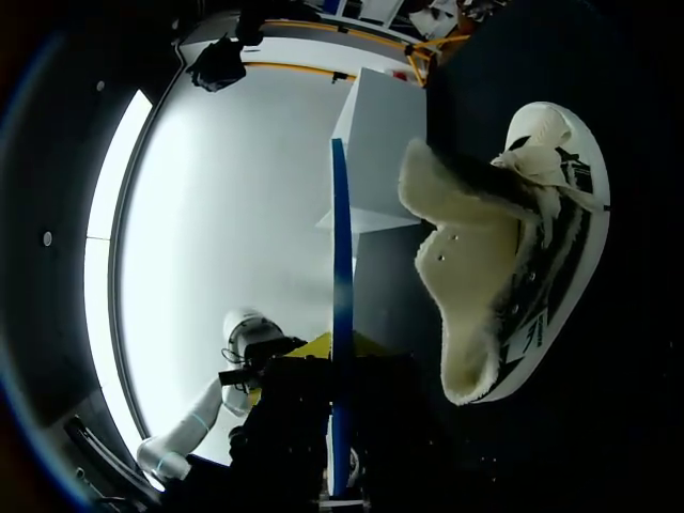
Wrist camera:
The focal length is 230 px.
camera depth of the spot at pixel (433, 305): 28.8 cm
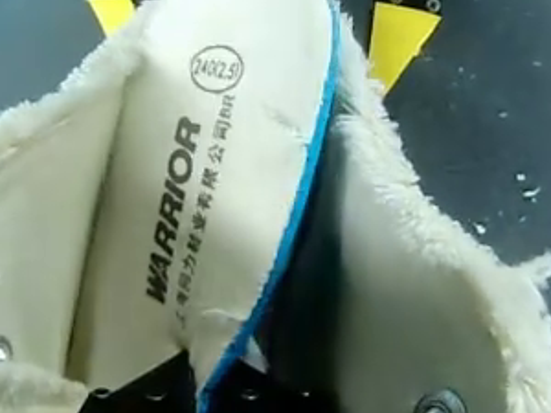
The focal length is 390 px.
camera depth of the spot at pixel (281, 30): 10.1 cm
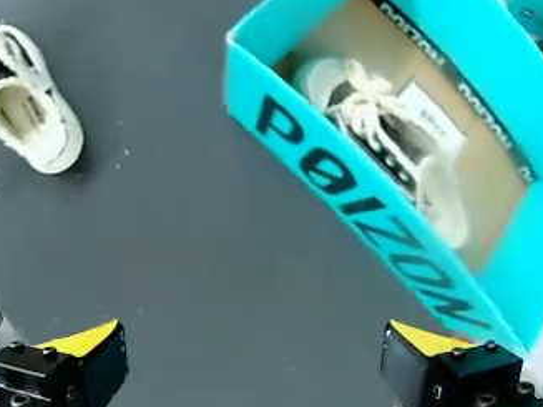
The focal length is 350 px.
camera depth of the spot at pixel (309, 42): 41.3 cm
